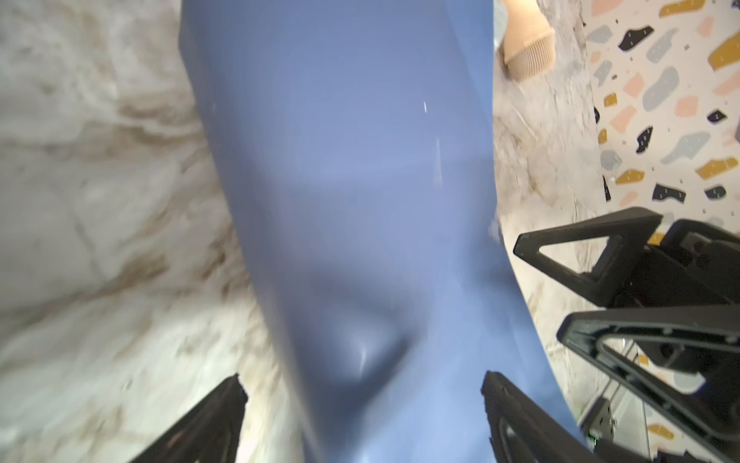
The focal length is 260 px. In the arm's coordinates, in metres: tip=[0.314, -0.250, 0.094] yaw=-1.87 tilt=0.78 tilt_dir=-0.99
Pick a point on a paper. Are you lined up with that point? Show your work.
Paper: at (352, 180)
Going straight down, the gripper lands at: (291, 344)
Offset right in the image ≈ -0.004 m
Offset up in the image ≈ 0.074 m
Image right, in the arm's axes = (cos(yaw), sin(yaw)) = (cos(-1.87), sin(-1.87)) = (-0.295, -0.956)
Image up, in the arm's axes = (-sin(yaw), cos(yaw)) = (0.956, -0.295)
Move = offset right × image right + offset up × image up = -0.004 × (-0.295, -0.956) + 0.074 × (0.956, -0.295) = (0.072, -0.018) m
New position = tip + move = (0.314, -0.250) + (0.072, -0.018) = (0.386, -0.268) m
Length of the move = √(0.072² + (-0.018)²) = 0.074 m
Lined up (within 0.02 m)? 0.074 ≥ 0.02, so no
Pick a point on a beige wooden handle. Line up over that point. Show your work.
Beige wooden handle: at (528, 52)
Going straight down, the gripper lands at: (291, 344)
Offset right in the image ≈ 0.240 m
Offset up in the image ≈ 0.266 m
Image right, in the arm's axes = (cos(yaw), sin(yaw)) = (cos(-1.87), sin(-1.87)) = (-0.295, -0.956)
Image up, in the arm's axes = (-sin(yaw), cos(yaw)) = (0.956, -0.295)
Move = offset right × image right + offset up × image up = 0.240 × (-0.295, -0.956) + 0.266 × (0.956, -0.295) = (0.183, -0.308) m
New position = tip + move = (0.314, -0.250) + (0.183, -0.308) = (0.497, -0.558) m
Length of the move = √(0.183² + (-0.308)²) = 0.358 m
Lined up to begin with (within 0.02 m)? 0.358 ≥ 0.02, so no
